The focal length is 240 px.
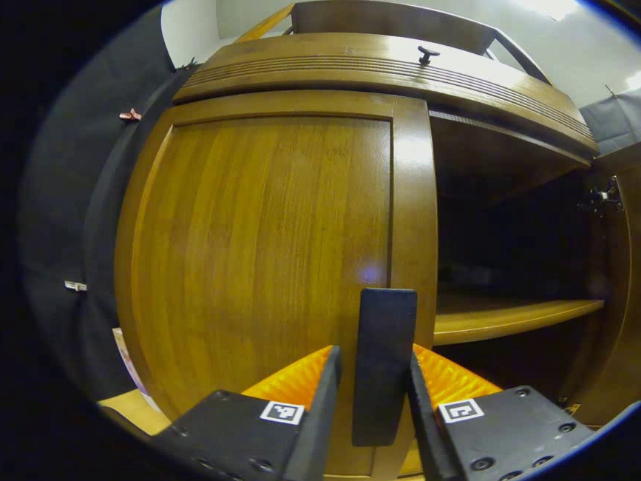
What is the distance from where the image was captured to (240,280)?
0.15m

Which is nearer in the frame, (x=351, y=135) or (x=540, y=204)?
(x=351, y=135)

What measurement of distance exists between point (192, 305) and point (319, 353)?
0.10m

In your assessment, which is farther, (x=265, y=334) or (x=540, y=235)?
(x=540, y=235)

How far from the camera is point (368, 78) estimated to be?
16.2 cm

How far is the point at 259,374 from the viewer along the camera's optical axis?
5.64 inches

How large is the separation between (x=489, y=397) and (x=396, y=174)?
0.16m

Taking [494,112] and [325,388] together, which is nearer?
[325,388]

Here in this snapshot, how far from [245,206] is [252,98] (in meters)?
0.12

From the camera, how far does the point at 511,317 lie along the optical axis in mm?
153

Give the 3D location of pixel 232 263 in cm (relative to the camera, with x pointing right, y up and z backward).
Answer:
(-6.1, -1.8, -15.5)

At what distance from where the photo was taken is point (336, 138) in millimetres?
161

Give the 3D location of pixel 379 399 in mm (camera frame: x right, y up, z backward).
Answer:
(26, -100, -100)

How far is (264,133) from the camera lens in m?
0.17

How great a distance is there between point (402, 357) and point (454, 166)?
1.012ft

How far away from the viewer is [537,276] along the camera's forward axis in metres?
0.28

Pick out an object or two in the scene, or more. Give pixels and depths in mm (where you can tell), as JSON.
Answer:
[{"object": "hinge", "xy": [602, 199]}, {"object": "dark upright handle", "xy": [384, 363], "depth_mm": 104}]

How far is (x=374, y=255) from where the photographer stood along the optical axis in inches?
5.81
